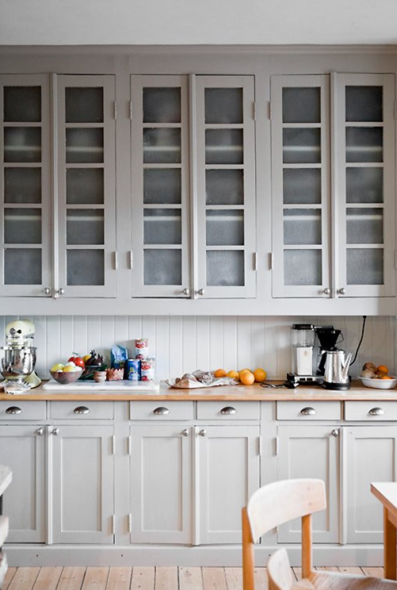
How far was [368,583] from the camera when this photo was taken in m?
1.86

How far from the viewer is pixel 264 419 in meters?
3.12

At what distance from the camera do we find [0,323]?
3578 millimetres

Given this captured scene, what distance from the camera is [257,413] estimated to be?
3115 mm

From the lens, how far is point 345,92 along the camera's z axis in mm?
3312

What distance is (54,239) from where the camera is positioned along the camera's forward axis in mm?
3284

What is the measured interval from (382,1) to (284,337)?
183cm

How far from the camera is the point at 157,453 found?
3.11 m

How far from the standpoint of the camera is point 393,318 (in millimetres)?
3608

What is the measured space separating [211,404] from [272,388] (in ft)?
1.26

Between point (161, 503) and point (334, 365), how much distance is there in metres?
1.17

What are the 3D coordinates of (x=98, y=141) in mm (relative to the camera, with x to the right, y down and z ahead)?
(-550, -844, 3311)

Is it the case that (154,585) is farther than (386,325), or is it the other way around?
(386,325)

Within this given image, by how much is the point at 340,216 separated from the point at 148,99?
123cm

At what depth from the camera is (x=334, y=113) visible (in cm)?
329

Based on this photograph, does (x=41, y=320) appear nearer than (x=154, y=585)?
No

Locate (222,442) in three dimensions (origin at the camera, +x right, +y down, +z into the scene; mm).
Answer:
(124, 765, 3113)

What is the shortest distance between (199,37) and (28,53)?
0.93m

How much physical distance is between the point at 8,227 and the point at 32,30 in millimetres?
1023

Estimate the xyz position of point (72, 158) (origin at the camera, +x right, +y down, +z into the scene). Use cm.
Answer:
(-69, -75, 330)
